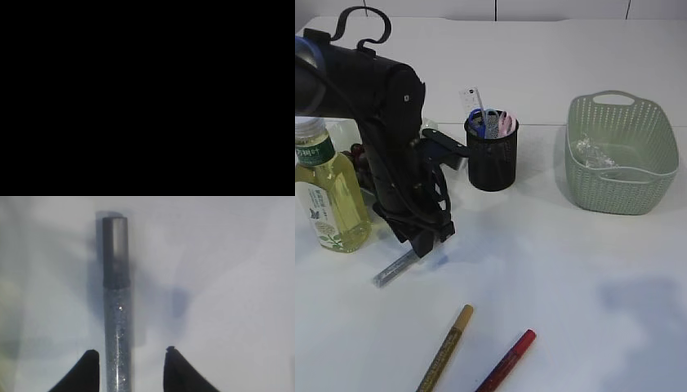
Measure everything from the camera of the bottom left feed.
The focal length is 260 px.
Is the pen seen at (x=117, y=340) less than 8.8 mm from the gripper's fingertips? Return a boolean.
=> false
